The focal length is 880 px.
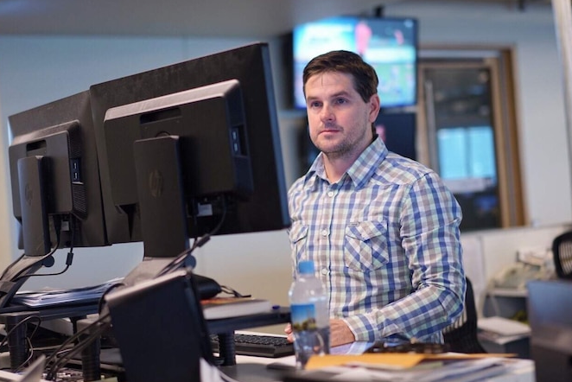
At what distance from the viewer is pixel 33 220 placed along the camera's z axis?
213 cm

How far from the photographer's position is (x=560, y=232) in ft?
18.2

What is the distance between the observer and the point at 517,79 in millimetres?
7025

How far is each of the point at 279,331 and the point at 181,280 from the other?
3983mm

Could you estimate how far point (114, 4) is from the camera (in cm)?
440

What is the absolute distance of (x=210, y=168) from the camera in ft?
5.17

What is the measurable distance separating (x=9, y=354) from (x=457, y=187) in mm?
5173

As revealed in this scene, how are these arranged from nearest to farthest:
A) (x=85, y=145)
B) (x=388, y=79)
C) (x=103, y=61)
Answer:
(x=85, y=145) → (x=103, y=61) → (x=388, y=79)

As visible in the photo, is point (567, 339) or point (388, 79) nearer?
point (567, 339)

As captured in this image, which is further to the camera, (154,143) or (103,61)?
(103,61)

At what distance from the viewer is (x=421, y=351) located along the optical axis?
4.61 ft

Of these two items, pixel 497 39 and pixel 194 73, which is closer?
pixel 194 73

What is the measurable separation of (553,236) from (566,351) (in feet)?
15.4

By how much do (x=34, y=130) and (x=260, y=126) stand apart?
34.0 inches

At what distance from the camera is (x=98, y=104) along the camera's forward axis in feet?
6.24

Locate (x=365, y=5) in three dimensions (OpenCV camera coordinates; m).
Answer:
(0.45, -1.06, 5.00)

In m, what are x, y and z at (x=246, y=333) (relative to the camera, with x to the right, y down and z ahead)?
(-0.11, 0.41, 2.56)

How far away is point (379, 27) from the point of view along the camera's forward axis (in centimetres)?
604

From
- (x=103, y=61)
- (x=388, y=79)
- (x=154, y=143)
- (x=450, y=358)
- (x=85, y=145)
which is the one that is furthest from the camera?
(x=388, y=79)

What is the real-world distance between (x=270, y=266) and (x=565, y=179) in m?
3.00

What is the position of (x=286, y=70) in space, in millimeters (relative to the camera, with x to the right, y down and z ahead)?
(3, -785, 5708)

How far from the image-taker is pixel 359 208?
222cm

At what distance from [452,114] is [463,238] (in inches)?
77.4
